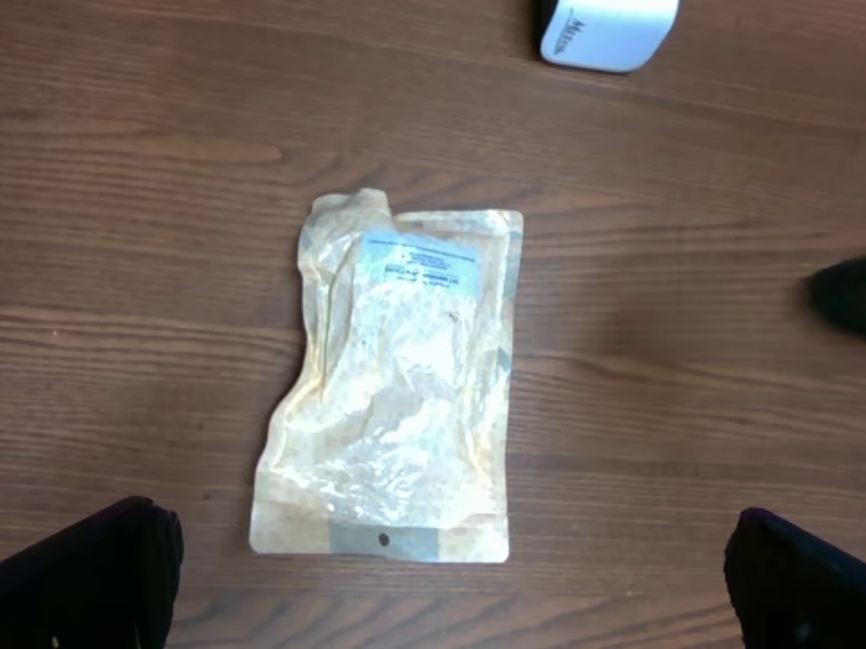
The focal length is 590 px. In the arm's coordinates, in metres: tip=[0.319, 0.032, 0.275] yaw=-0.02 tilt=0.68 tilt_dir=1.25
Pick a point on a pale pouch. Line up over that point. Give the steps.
Pale pouch: pixel (379, 484)
Where the gripper would land: (342, 462)
Gap right in the picture ~ 0.022 m
Gap up in the picture ~ -0.013 m
Picture right, in the arm's axes = (cos(yaw), sin(yaw)) = (cos(-0.02), sin(-0.02)) = (1.000, -0.020)
Picture up, in the arm's axes = (-sin(yaw), cos(yaw)) = (0.020, 1.000)
Move = gap right * picture right + gap up * picture up = 0.022 * (1.000, -0.020) + (-0.013) * (0.020, 1.000) = (0.022, -0.013) m
Goal = tip + move = (0.319, 0.032) + (0.022, -0.013) = (0.341, 0.019) m
Distance to move = sqrt(0.022**2 + (-0.013)**2) = 0.026 m
Lined up before the move (within 0.02 m)? 0.026 >= 0.02, so no
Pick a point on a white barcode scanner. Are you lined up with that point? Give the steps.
White barcode scanner: pixel (603, 35)
Where the gripper would land: (342, 462)
Gap right in the picture ~ 0.170 m
Gap up in the picture ~ 0.297 m
Picture right, in the arm's axes = (cos(yaw), sin(yaw)) = (cos(-0.02), sin(-0.02)) = (1.000, -0.020)
Picture up, in the arm's axes = (-sin(yaw), cos(yaw)) = (0.020, 1.000)
Move = gap right * picture right + gap up * picture up = 0.170 * (1.000, -0.020) + 0.297 * (0.020, 1.000) = (0.176, 0.294) m
Goal = tip + move = (0.319, 0.032) + (0.176, 0.294) = (0.495, 0.326) m
Distance to move = sqrt(0.176**2 + 0.294**2) = 0.343 m
Lined up (within 0.02 m)? 0.343 >= 0.02, so no
